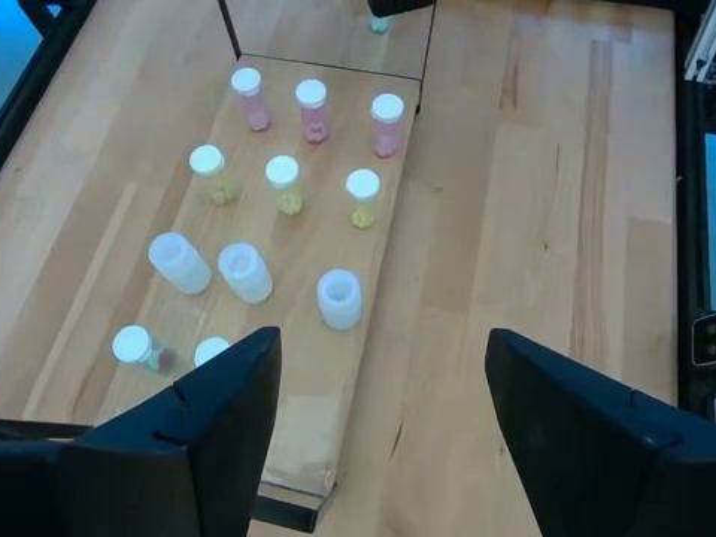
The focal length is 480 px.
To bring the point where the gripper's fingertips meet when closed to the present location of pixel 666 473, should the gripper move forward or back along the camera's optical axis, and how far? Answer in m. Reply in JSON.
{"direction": "back", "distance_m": 0.054}

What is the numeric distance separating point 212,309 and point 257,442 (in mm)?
341

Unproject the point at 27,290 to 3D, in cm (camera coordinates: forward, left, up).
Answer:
(46.4, 32.9, -2.1)

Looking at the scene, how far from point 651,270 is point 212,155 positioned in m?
0.425

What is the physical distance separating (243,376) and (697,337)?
18.68 inches

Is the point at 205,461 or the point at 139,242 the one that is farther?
the point at 139,242

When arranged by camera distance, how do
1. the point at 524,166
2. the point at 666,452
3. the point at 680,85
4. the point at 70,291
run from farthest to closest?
1. the point at 680,85
2. the point at 524,166
3. the point at 70,291
4. the point at 666,452

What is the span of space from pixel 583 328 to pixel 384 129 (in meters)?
0.260

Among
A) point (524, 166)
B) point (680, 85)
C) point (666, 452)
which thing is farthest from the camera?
point (680, 85)

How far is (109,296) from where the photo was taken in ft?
1.518

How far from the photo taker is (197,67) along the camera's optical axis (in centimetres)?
56.9

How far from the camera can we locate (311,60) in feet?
1.877

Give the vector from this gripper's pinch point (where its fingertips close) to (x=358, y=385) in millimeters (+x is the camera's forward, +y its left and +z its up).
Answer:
(322, 6, -85)

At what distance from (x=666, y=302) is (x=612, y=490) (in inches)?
18.72

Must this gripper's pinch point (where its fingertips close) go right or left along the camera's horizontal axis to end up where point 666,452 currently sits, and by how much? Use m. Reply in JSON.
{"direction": "right", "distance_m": 0.030}

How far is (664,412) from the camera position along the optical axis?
0.226 feet

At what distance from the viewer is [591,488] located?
7.0cm

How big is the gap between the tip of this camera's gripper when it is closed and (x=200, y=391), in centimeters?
4.7

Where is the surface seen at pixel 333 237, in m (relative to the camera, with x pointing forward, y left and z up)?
(0.438, 0.023, 0.028)

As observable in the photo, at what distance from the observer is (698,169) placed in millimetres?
516

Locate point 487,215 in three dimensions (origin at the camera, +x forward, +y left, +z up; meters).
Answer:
(0.496, -0.130, 0.054)

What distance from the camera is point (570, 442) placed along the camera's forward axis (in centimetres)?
7.5

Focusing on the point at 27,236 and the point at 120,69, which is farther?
the point at 120,69

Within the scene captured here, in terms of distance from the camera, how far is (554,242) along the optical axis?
486 millimetres

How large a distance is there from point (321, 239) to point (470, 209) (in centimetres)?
16.4

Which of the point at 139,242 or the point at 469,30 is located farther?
the point at 469,30

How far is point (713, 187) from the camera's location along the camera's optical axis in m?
1.424
